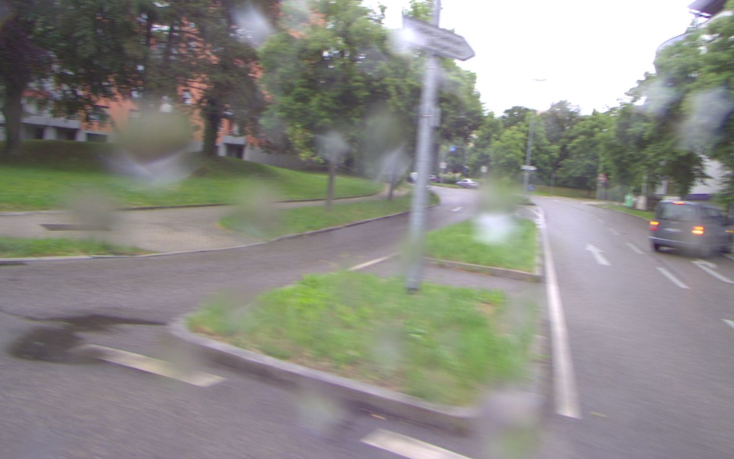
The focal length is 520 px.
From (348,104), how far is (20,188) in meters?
10.4

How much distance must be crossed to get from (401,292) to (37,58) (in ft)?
68.8

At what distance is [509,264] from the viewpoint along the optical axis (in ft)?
34.7

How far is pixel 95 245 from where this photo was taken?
1070 centimetres

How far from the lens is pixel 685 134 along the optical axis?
30652 millimetres

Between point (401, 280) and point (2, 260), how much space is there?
646cm

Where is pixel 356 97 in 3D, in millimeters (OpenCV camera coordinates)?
(-376, -4989, 20451)

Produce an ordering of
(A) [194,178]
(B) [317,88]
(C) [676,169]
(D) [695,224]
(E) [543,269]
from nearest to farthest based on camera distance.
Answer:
(E) [543,269] < (D) [695,224] < (B) [317,88] < (A) [194,178] < (C) [676,169]

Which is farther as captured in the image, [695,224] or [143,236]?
[695,224]

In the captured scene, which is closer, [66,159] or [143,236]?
[143,236]

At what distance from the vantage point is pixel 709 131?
85.5 feet

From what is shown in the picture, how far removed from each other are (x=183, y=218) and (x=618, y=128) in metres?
34.2

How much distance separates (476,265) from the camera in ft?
35.8

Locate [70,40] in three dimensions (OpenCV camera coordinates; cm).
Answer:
(-1311, -813, 2452)

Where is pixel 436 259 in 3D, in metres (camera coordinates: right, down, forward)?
(1.55, 0.64, 11.42)

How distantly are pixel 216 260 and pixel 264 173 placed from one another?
26533mm

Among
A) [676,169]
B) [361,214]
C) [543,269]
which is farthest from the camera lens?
[676,169]

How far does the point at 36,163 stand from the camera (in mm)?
28045

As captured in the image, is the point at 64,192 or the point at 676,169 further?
the point at 676,169

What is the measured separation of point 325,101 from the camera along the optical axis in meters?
18.6

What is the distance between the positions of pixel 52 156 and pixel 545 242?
25.9 metres

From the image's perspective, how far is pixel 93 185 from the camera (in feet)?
64.2

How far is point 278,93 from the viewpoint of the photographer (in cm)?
1931
